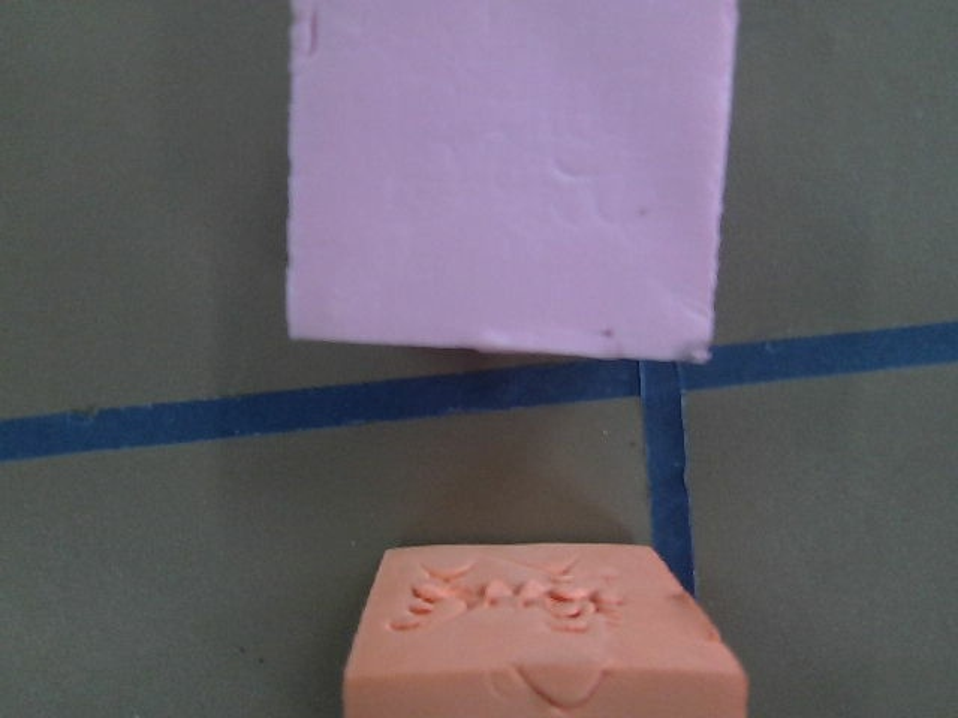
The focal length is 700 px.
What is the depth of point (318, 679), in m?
0.169
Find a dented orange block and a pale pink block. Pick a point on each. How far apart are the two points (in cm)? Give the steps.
Dented orange block: at (536, 628), depth: about 12.2 cm
Pale pink block: at (506, 180), depth: about 9.9 cm
Offset across the image: about 7.3 cm
Depth offset = 12.2 - 9.9 = 2.3 cm
Total distance = sqrt(offset across the image^2 + depth offset^2) = sqrt(7.3^2 + 2.3^2) = 7.7 cm
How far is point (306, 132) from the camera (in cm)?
9.7
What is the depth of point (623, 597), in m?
0.134
